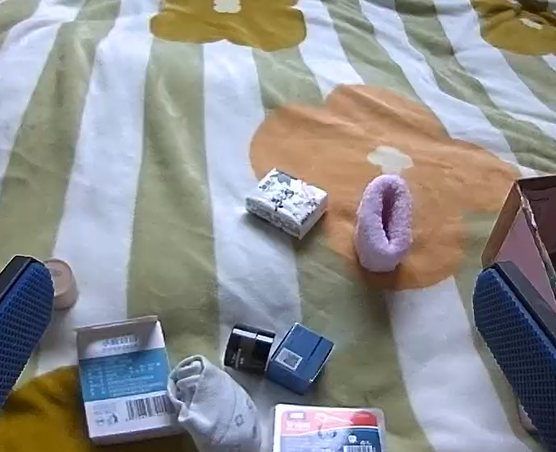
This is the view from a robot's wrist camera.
What's the as-the-crow-flies distance from pixel 216,214 to pixel 478,346 in inches? Roughly is fine. Leave out the unit.
10
So is pixel 553,204 further from the camera than 30 inches, would you say?
No.
Say the depth of pixel 99,62. Use inches. Roughly is fine. Leave out the unit.
22
